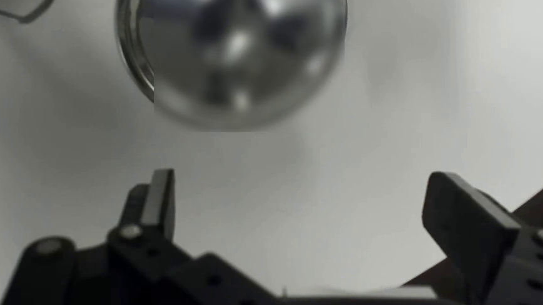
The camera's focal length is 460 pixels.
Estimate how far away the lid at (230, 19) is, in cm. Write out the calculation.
Physical size ≈ 10.2 cm
Edge pixels: (116, 19), (346, 19)
Size in the image = 346 − 116 = 230 px
Distance from the camera = focal length × physical size ÷ size in the image = 460 × 10.2 ÷ 230 = 20.4 cm
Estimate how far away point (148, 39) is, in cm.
20.2
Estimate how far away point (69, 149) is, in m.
0.235
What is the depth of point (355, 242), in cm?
27.0
